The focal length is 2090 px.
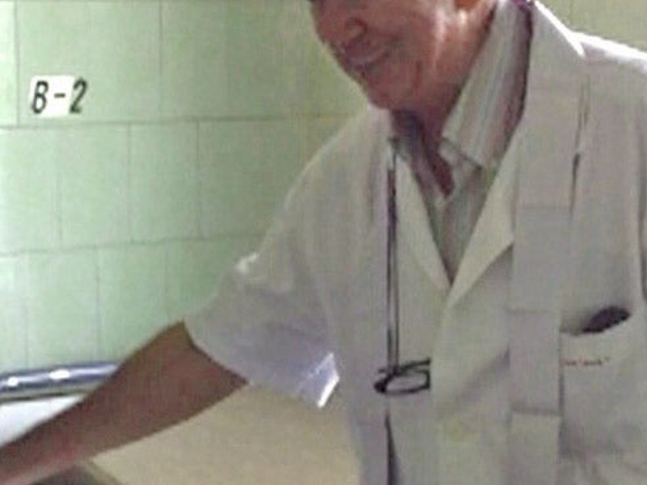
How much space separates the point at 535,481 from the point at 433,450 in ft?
0.42

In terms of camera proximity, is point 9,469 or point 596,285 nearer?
point 596,285

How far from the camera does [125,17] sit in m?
4.09

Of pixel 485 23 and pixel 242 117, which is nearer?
pixel 485 23

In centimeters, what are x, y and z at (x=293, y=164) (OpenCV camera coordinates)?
(-6, -16, 444)

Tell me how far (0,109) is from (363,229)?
5.90ft

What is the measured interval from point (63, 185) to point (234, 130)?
0.45 metres

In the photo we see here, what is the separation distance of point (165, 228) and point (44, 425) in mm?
1754

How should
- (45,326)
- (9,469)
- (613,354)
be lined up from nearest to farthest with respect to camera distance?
1. (613,354)
2. (9,469)
3. (45,326)

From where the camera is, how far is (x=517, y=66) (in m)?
2.11

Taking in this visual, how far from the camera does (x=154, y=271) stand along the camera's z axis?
4187mm

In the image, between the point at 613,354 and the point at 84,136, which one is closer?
the point at 613,354

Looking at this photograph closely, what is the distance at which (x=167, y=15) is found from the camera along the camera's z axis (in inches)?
164

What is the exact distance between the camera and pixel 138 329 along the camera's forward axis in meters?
4.16

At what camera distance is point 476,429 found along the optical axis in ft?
6.75

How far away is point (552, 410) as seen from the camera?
202 cm

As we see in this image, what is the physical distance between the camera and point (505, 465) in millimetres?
2040

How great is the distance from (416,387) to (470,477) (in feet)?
0.37

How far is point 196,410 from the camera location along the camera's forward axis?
248cm

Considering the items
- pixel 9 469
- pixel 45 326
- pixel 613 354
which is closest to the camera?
pixel 613 354

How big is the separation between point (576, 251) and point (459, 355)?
0.50ft

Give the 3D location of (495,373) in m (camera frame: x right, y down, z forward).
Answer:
(0.17, 0.13, 2.06)

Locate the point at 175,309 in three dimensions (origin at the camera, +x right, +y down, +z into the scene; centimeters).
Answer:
(-30, 14, 423)
